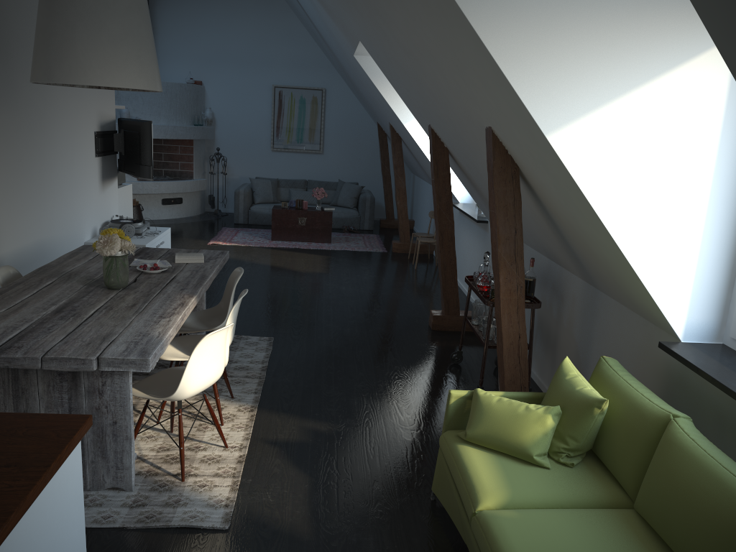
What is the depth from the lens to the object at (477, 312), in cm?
487.0
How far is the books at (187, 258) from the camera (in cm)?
473.0
